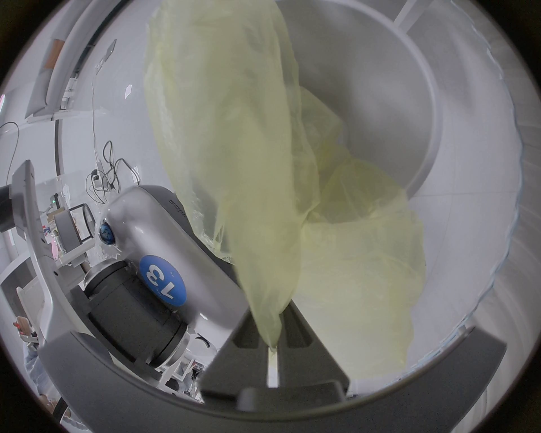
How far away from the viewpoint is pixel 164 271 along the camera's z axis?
182mm

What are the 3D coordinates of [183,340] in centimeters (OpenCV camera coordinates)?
(-16.0, 22.6, 19.4)

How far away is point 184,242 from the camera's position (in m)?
0.193

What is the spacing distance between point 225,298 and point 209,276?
42 mm

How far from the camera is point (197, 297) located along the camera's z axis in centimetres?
19.2

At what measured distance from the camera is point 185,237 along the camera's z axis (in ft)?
0.643

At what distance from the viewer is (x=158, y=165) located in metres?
0.417

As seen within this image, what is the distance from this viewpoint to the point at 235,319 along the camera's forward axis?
20.7 centimetres

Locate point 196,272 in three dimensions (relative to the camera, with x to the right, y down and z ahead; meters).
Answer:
(-0.105, 0.079, 0.189)

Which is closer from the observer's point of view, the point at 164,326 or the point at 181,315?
the point at 164,326

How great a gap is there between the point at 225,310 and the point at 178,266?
0.100 metres

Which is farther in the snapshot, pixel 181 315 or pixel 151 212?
pixel 181 315

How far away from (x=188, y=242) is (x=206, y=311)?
116mm

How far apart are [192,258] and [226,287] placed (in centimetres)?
6.7

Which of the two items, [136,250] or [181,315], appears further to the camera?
[181,315]

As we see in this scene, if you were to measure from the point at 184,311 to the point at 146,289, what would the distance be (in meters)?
0.088

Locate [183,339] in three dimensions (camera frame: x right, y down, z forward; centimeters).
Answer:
(-15.9, 22.3, 19.3)

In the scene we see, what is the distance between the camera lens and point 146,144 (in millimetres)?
399

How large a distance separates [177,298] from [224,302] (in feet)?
0.262

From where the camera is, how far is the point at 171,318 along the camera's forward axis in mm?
203

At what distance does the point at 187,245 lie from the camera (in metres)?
0.193
